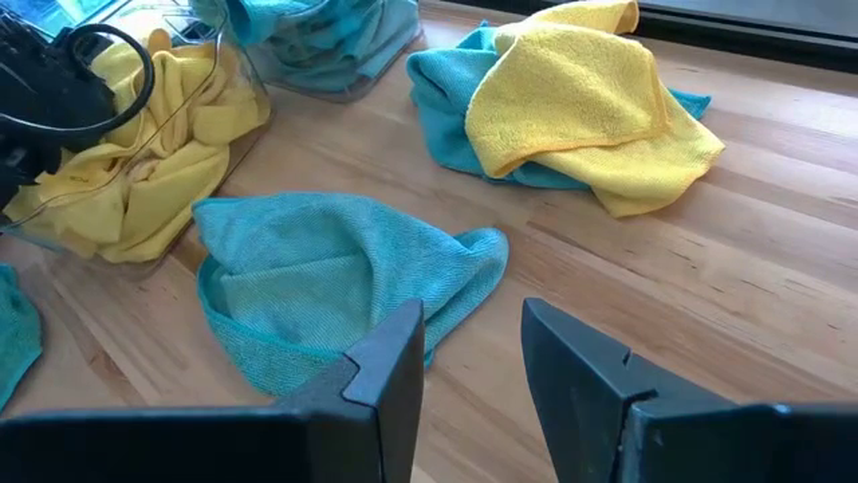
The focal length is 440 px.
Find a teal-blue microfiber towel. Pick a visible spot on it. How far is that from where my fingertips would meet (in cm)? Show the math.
Where the fingertips would meet: pixel (479, 315), depth ≈ 10.9 cm
Teal-blue microfiber towel: pixel (319, 259), depth ≈ 32.6 cm
Forward = object depth − fingertip depth = 32.6 − 10.9 = 21.7 cm
Right of the fingertips ≈ -9.9 cm
Down from the fingertips ≈ -0.5 cm
Total distance = √(forward² + right² + down²) = √(21.7² + (-9.9)² + (-0.5)²) = 23.9 cm
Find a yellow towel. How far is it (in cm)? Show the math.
Position in the image: (573, 109)
Edges: (488, 174), (655, 72)
Span in pixels = √((655 − 488)² + (174 − 72)²) = 196 px
Actual span ≈ 14.4 cm
Depth = focal length × actual span ÷ span in pixels = 440 × 14.4 ÷ 196 = 32.3 cm
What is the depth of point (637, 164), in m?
0.302
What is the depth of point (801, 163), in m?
0.300
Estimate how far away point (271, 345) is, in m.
0.300
